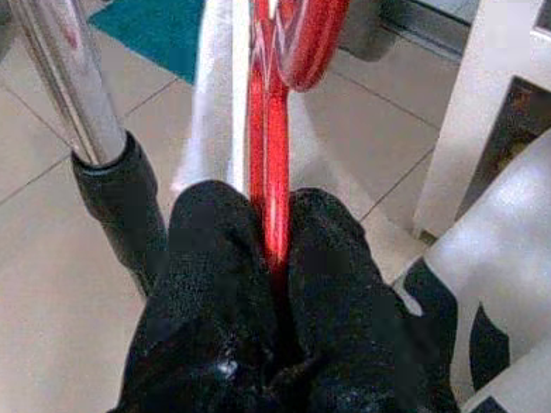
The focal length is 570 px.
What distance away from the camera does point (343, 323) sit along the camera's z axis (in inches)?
2.60

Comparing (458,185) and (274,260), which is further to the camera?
(458,185)

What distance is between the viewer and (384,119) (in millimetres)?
1024

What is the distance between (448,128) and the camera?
0.708 meters

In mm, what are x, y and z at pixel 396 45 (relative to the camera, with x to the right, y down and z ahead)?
(234, -311, 1110)

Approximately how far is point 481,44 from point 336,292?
1.953ft

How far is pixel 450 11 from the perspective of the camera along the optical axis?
1142 mm

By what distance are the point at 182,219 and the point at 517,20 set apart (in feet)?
1.862

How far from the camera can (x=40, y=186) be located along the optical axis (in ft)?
3.270

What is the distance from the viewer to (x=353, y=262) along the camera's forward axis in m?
0.075

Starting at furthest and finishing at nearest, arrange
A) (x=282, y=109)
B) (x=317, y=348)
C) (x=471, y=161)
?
(x=471, y=161) → (x=282, y=109) → (x=317, y=348)

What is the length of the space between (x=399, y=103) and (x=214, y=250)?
39.85 inches

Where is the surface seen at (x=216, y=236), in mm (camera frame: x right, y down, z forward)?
(-8, 4, 74)

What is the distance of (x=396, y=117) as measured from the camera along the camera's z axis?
3.361 feet

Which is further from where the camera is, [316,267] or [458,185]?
[458,185]

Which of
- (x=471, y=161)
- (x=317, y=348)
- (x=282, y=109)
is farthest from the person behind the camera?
(x=471, y=161)

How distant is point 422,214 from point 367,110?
26.1cm

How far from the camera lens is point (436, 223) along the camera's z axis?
0.848m

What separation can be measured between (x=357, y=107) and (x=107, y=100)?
88.9 cm

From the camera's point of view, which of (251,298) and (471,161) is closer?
(251,298)

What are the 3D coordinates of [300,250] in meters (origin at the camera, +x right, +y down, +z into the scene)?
(0.003, 0.006, 0.078)

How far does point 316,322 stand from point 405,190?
91.2cm

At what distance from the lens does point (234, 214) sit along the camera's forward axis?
0.259 feet
